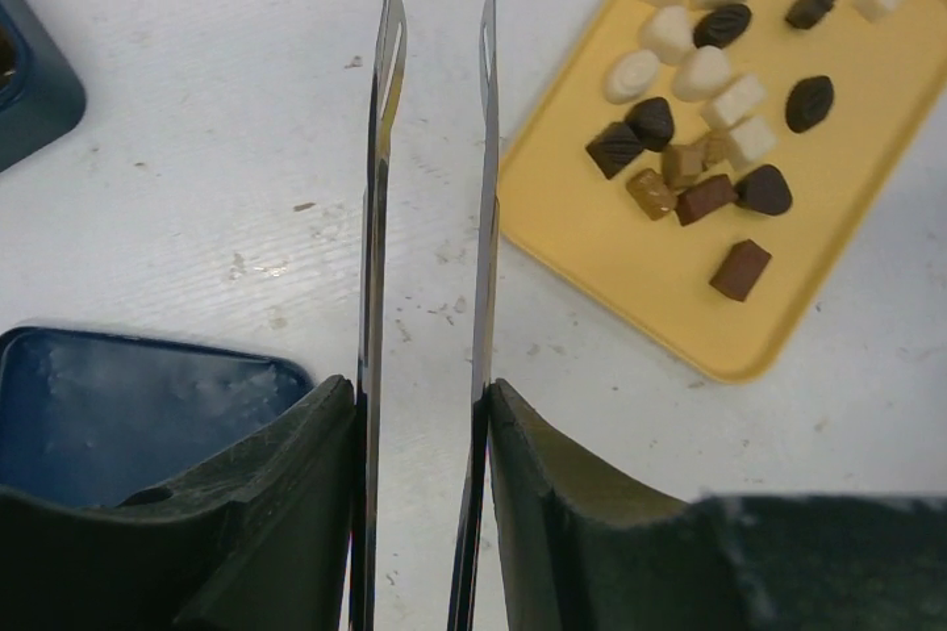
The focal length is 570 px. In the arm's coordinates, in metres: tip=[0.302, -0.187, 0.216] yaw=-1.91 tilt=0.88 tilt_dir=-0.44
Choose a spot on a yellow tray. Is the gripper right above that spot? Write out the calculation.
Yellow tray: at (641, 262)
Spot straight below the gripper: (391, 346)
Offset right in the image: about 0.159 m
Offset up in the image: about 0.054 m
Image right, in the arm's axes = (cos(yaw), sin(yaw)) = (cos(-1.91), sin(-1.91)) = (-0.333, -0.943)
Image up, in the arm's axes = (-sin(yaw), cos(yaw)) = (0.943, -0.333)
Move = offset right * image right + offset up * image up = 0.159 * (-0.333, -0.943) + 0.054 * (0.943, -0.333) = (-0.002, -0.168) m
New position = tip + move = (0.302, -0.187) + (-0.002, -0.168) = (0.300, -0.355) m
Distance to move = sqrt((-0.002)^2 + (-0.168)^2) = 0.168 m
Lined up (within 0.02 m)? 0.168 >= 0.02, so no
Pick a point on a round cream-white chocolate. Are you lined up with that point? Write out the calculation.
Round cream-white chocolate: at (633, 72)
Spot straight below the gripper: (391, 346)
Offset right in the image: about 0.145 m
Offset up in the image: about 0.169 m
Image right, in the arm's axes = (cos(yaw), sin(yaw)) = (cos(-1.91), sin(-1.91)) = (-0.333, -0.943)
Image up, in the arm's axes = (-sin(yaw), cos(yaw)) = (0.943, -0.333)
Move = offset right * image right + offset up * image up = 0.145 * (-0.333, -0.943) + 0.169 * (0.943, -0.333) = (0.111, -0.193) m
New position = tip + move = (0.302, -0.187) + (0.111, -0.193) = (0.413, -0.380) m
Distance to move = sqrt(0.111^2 + (-0.193)^2) = 0.223 m
Lined up (within 0.02 m)? 0.223 >= 0.02, so no
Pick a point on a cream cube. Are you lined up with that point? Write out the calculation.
Cream cube: at (722, 112)
Spot straight below the gripper: (391, 346)
Offset right in the image: about 0.204 m
Offset up in the image: about 0.147 m
Image right, in the arm's axes = (cos(yaw), sin(yaw)) = (cos(-1.91), sin(-1.91)) = (-0.333, -0.943)
Image up, in the arm's axes = (-sin(yaw), cos(yaw)) = (0.943, -0.333)
Move = offset right * image right + offset up * image up = 0.204 * (-0.333, -0.943) + 0.147 * (0.943, -0.333) = (0.071, -0.241) m
New position = tip + move = (0.302, -0.187) + (0.071, -0.241) = (0.373, -0.428) m
Distance to move = sqrt(0.071^2 + (-0.241)^2) = 0.251 m
Lined up (within 0.02 m)? 0.251 >= 0.02, so no
